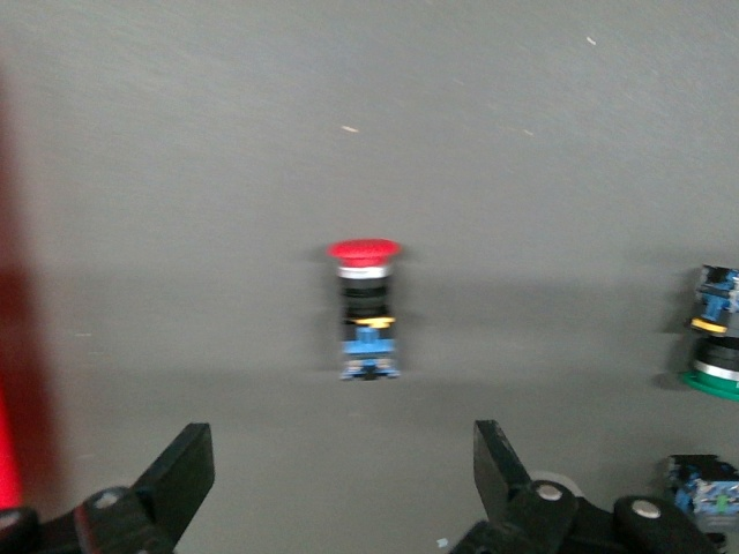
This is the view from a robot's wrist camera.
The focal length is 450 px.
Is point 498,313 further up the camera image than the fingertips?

Yes.

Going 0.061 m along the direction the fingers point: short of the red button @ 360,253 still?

Yes.

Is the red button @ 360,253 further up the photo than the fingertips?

Yes.

